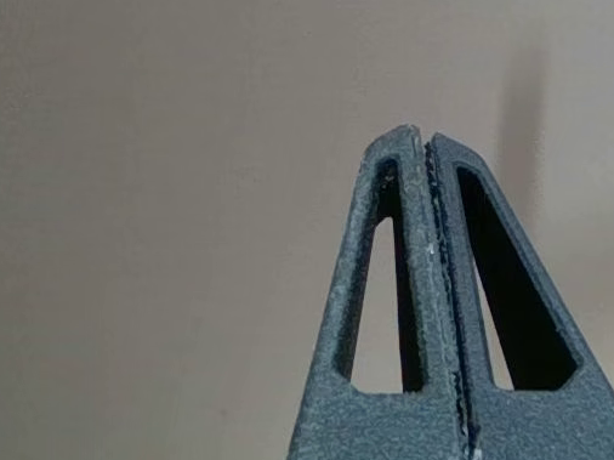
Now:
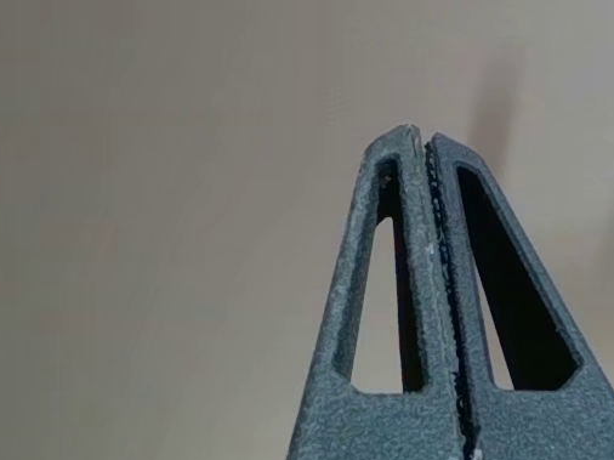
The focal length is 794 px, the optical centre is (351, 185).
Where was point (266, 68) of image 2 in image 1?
[286, 84]
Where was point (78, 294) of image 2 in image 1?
[131, 316]
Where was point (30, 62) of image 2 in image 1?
[51, 109]
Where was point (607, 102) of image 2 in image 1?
out of view
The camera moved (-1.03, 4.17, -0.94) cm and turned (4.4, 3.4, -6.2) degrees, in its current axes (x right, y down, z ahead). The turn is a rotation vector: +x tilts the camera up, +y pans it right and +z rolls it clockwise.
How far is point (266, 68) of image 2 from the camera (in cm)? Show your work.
Same point in image 1: (286, 84)
Lens distortion: small
With the camera's turn undone = (286, 84) rotated by (-4.4, -3.4, 6.2) degrees = (247, 136)
Disparity in y = 136 − 68 = 68 px
Pixels from centre = 136 − 185 = -49 px
Depth = (focal length × move down − pixels from centre × move ahead) ÷ disparity = (794 × 4.17 − (-49) × (-0.94)) ÷ 68 = (3310.98 − 46.06) ÷ 68 = 3264.92 ÷ 68 = 48.0 cm
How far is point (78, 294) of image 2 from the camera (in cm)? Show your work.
Same point in image 1: (131, 316)
Lens distortion: small
With the camera's turn undone = (131, 316) rotated by (-4.4, -3.4, 6.2) degrees = (59, 354)
Disparity in y = 354 − 294 = 60 px
Pixels from centre = 354 − 185 = 169 px
Depth = (focal length × move down − pixels from centre × move ahead) ÷ disparity = (794 × 4.17 − 169 × (-0.94)) ÷ 60 = (3310.98 − (-158.86)) ÷ 60 = 3469.84 ÷ 60 = 57.8 cm
